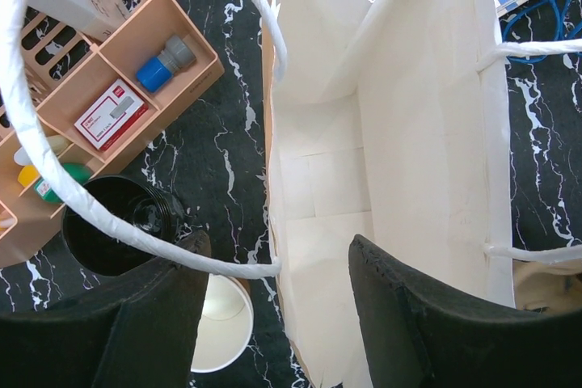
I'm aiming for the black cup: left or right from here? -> Left.
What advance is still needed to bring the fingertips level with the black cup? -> Approximately 8.0 cm.
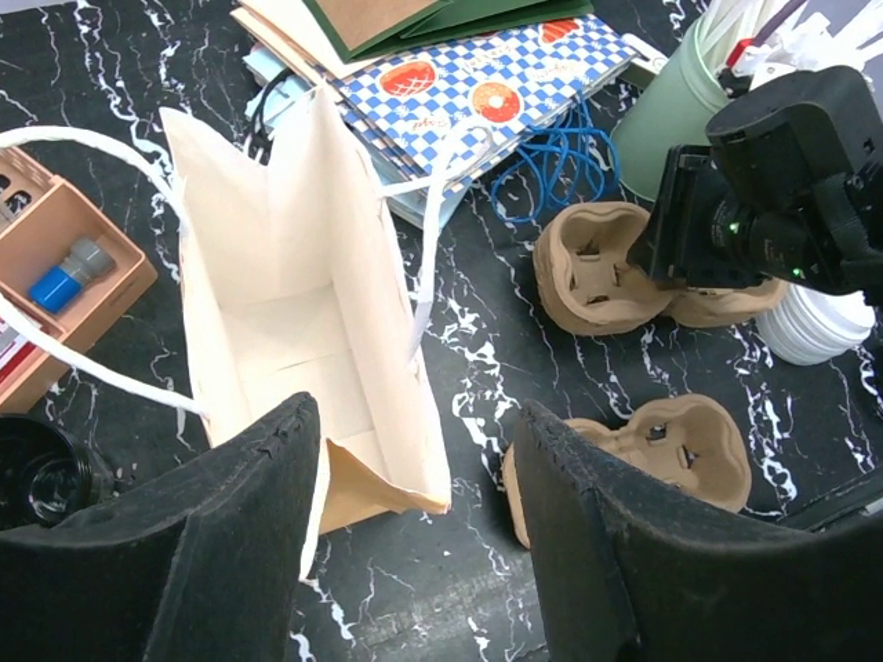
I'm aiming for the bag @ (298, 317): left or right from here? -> Left.
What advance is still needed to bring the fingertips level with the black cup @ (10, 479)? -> Approximately 10.4 cm.
